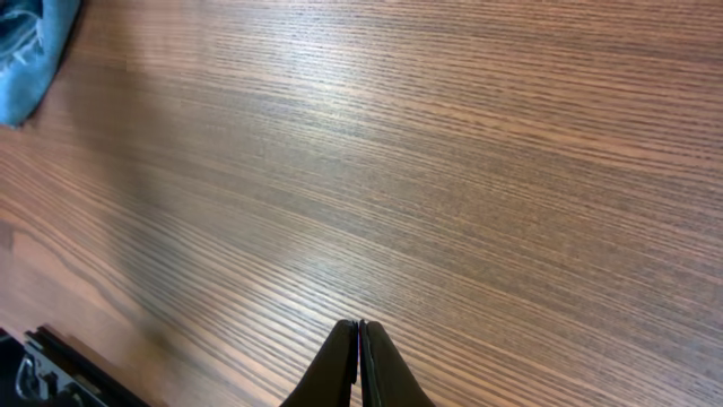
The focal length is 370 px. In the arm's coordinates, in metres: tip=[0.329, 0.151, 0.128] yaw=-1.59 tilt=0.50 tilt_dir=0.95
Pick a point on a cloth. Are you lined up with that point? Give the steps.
Cloth: at (36, 20)
Where the gripper would land: (455, 228)
Error right in the picture: about -0.396 m
Error up in the picture: about 0.164 m
Picture right, in the arm's axes = (cos(yaw), sin(yaw)) = (cos(-1.59), sin(-1.59)) = (-0.019, -1.000)
Picture up, in the arm's axes = (-sin(yaw), cos(yaw)) = (1.000, -0.019)
Move = error right * picture right + error up * picture up = -0.396 * (-0.019, -1.000) + 0.164 * (1.000, -0.019) = (0.172, 0.393) m
Target = tip + move = (0.329, 0.151) + (0.172, 0.393) = (0.501, 0.544) m
Distance to move = sqrt(0.172^2 + 0.393^2) = 0.429 m
Lined up (within 0.02 m)? 0.429 >= 0.02, so no
